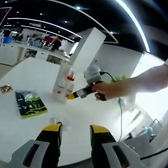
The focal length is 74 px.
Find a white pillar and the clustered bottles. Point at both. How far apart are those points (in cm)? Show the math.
White pillar: pixel (87, 49), depth ≈ 247.7 cm
Clustered bottles: pixel (64, 84), depth ≈ 35.1 cm
Gap across the image ≈ 164.8 cm
Depth gap = 247.7 - 35.1 = 212.6 cm
Straight-line distance = √(gap across the image² + depth gap²) = √(164.8² + 212.6²) = 269.0 cm
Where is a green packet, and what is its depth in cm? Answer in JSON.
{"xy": [30, 103], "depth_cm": 26.4}
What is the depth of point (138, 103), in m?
1.515
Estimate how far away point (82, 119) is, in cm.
33.8
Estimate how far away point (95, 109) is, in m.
0.475
